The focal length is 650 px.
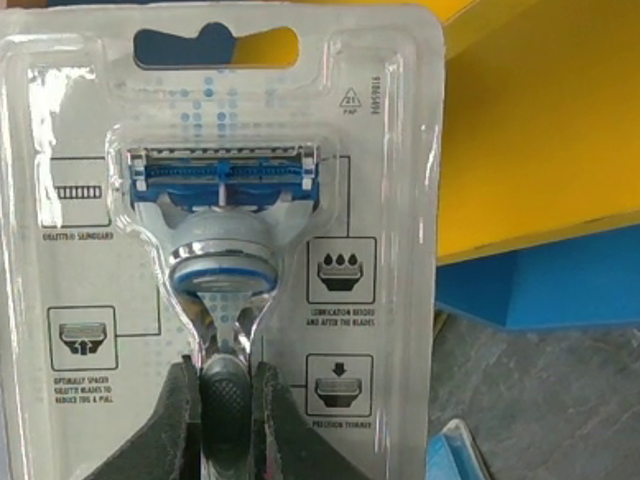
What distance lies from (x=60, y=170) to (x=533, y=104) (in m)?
0.282

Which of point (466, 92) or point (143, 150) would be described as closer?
point (143, 150)

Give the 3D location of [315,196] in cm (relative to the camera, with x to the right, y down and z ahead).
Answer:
(-0.1, -0.9, 14.3)

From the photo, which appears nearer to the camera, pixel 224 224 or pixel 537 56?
pixel 224 224

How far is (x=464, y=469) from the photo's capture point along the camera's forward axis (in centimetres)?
48.6

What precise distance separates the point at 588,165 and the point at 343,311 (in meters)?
0.202

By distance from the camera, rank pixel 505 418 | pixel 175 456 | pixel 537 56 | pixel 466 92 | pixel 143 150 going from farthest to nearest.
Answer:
pixel 505 418 > pixel 466 92 > pixel 537 56 > pixel 143 150 > pixel 175 456

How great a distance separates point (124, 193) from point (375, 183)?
5.7 cm

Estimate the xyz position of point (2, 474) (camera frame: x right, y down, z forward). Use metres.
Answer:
(-0.425, 0.314, 0.796)

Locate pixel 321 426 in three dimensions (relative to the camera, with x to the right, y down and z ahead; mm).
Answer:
(0, 46, 156)

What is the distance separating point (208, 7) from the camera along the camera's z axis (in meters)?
0.141

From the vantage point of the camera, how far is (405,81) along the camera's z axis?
0.147m

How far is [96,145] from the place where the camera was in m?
0.141

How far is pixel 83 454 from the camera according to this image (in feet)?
0.496

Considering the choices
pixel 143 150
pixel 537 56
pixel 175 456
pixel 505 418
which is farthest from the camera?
pixel 505 418

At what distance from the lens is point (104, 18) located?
140mm

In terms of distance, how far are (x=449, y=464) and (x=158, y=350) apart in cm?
39.4

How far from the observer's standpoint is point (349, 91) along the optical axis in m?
0.146

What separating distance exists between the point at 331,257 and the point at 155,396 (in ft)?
0.179

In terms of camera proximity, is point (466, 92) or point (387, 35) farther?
point (466, 92)

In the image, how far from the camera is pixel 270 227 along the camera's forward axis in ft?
0.474

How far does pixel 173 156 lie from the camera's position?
14.1 centimetres

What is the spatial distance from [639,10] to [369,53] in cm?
22.6
